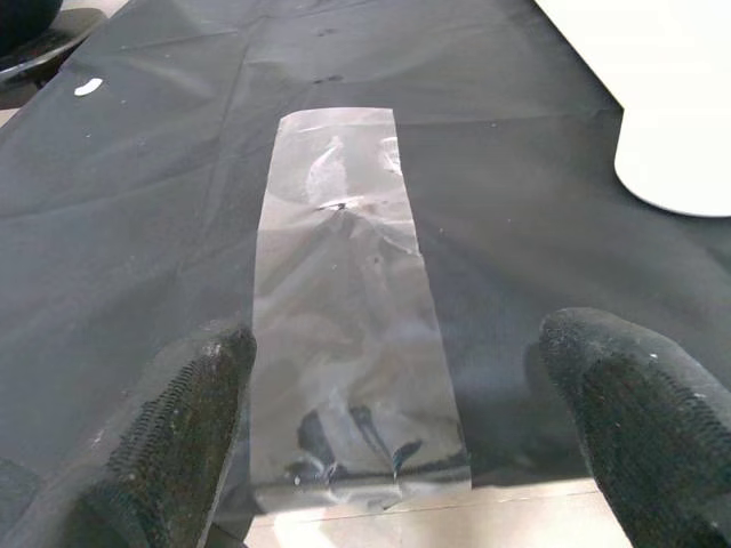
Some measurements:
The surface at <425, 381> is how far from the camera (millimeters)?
Estimated at 133 mm.
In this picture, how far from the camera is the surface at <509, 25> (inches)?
11.4 in.
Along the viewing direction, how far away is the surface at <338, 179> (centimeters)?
Approximately 20.2 cm.
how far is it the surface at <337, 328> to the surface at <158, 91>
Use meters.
I'd say 0.247 m.
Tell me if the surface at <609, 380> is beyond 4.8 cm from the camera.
yes
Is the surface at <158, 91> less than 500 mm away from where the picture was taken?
yes
